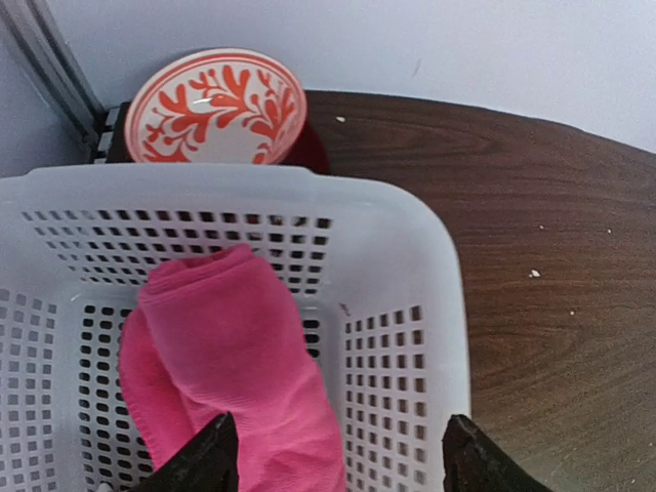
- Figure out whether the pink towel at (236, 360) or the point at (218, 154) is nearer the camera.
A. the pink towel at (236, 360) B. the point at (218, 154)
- A
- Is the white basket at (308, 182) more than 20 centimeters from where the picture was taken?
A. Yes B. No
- B
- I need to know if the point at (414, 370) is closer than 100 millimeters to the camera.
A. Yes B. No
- B
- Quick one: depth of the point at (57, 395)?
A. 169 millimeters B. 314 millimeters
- A
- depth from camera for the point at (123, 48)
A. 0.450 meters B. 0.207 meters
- B
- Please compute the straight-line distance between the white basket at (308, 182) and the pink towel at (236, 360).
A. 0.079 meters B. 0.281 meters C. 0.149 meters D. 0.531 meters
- A
